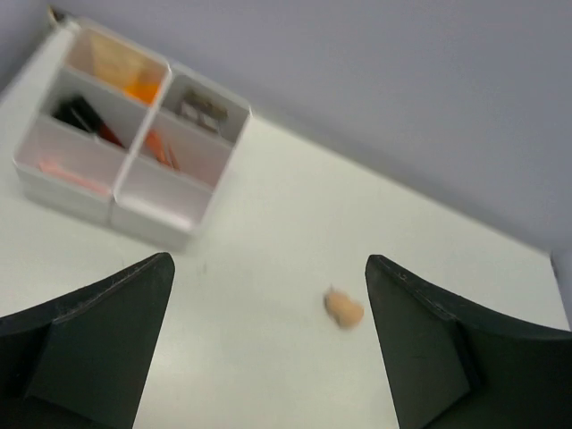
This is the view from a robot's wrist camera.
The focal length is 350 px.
Prompt: Distance of the spot at pixel column 242, row 336 from the lens, in centimeters? Return JSON.
Response: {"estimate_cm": 42.7}

Prompt: Estimate, in the real 3D scene, the distance from the spot at pixel column 189, row 340 to the spot at pixel column 376, row 102. Measure in centimeters. Return JSON.
Response: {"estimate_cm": 45.1}

Prompt: Depth estimate for the spot at pixel column 376, row 102, please. Measure in centimeters. Return JSON.
Response: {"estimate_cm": 56.5}

Prompt: So which is further, the spot at pixel column 302, row 144 or the spot at pixel column 209, row 274? Return JSON.
Response: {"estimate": "spot at pixel column 302, row 144"}

